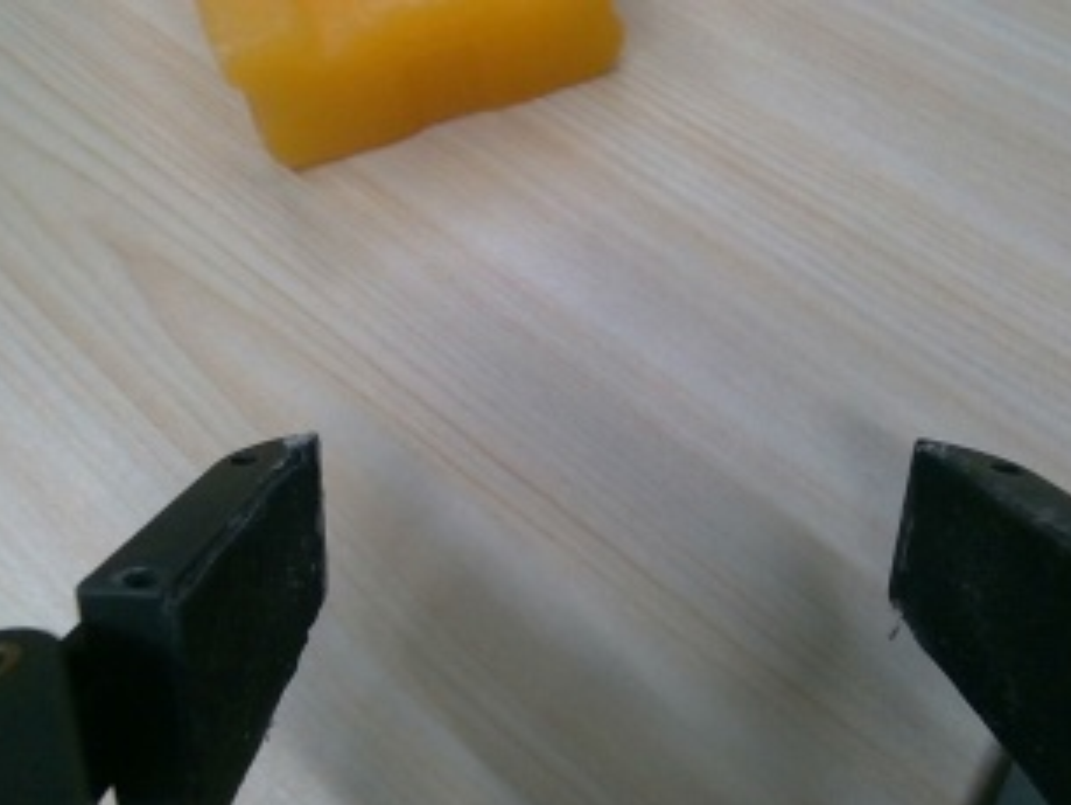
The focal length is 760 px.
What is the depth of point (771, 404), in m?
0.129
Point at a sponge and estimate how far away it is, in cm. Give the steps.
Location: (407, 61)
Opposite edges: (232, 85), (568, 85)
Apparent size = 568 - 232 = 336 px
Actual size ≈ 6.4 cm
Depth = focal length × actual size / apparent size = 760 × 6.4 / 336 = 14.5 cm
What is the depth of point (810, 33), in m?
0.150
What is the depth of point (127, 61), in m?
0.154
